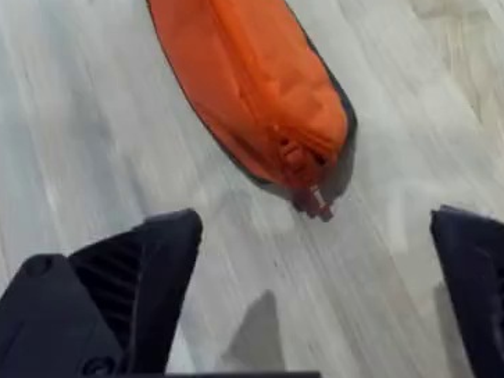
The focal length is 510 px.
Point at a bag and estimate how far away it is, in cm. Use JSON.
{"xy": [261, 89], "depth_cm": 25.9}
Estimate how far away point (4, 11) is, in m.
0.391
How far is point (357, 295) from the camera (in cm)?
30.4
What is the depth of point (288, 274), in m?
0.311
